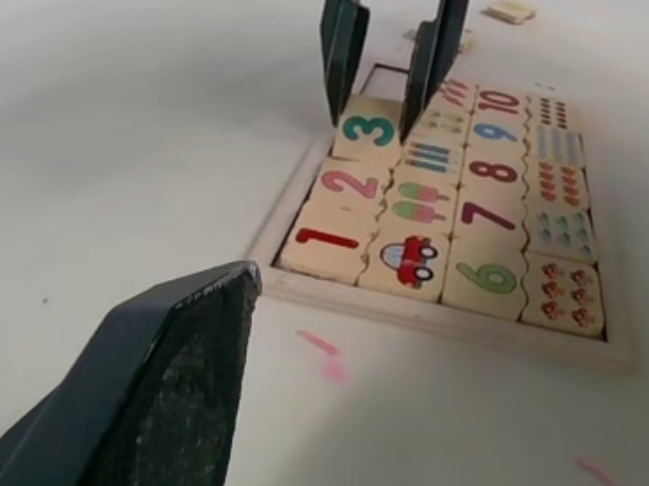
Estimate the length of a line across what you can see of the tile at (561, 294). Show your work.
Real span ≈ 2.8 cm
Opposite edges: (524, 286), (601, 304)
Span in the image = √((601 - 524)² + (304 - 286)²) = 79 px
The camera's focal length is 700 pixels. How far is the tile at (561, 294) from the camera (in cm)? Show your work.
Distance = focal length × real span / span in the image = 700 × 2.8 / 79 = 24.8 cm
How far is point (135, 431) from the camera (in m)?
0.06
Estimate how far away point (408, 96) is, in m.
0.30
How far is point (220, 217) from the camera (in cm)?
24.4
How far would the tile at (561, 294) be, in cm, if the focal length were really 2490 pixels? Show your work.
Distance = focal length × real span / span in the image = 2490 × 2.8 / 79 = 88.3 cm
